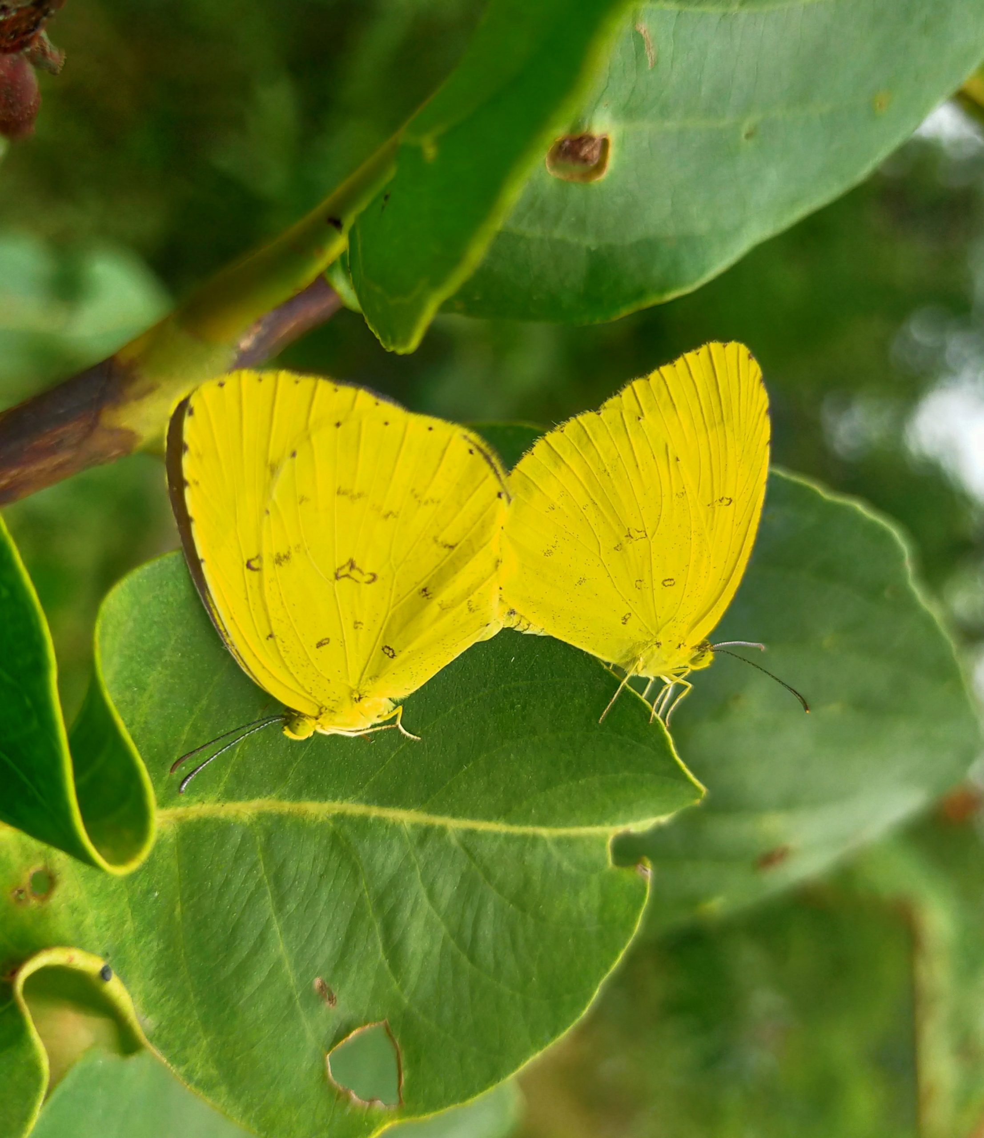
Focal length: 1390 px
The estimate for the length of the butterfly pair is 4.0 cm.
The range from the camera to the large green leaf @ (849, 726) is 11.6 cm.
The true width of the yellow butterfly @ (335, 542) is 2.4 cm.
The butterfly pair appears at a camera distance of 9.7 cm.
